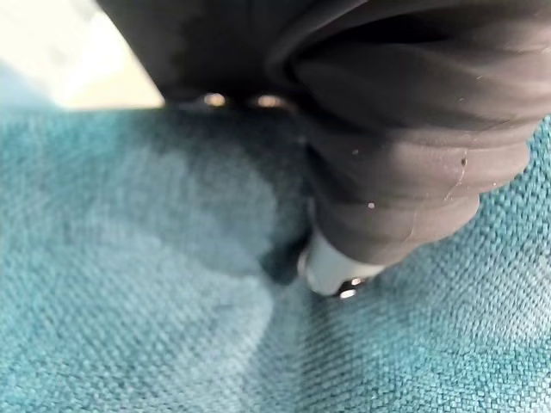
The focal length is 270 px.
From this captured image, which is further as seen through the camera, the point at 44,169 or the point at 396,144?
the point at 44,169

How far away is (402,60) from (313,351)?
8.4 centimetres

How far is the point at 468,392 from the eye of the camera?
88mm

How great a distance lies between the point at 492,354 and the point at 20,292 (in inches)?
5.90

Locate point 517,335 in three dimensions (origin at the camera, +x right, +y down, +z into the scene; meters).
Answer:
(0.078, 0.037, 0.089)

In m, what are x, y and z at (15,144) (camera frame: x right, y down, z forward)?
(-0.077, -0.022, 0.078)

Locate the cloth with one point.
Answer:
(308, 331)

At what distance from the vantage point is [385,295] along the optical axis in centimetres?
9.3

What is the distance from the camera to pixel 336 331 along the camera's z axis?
0.091 meters

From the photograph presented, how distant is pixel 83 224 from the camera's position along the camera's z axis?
3.24 inches

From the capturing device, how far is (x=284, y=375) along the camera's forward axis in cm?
8.7

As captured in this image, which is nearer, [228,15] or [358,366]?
[228,15]

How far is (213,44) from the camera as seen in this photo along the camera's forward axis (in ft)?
0.231

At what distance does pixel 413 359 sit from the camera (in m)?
0.090

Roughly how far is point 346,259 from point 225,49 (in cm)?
6.4

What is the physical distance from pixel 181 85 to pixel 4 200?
62 millimetres

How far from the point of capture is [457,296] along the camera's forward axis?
8.9 cm

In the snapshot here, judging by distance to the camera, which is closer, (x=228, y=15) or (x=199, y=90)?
(x=228, y=15)
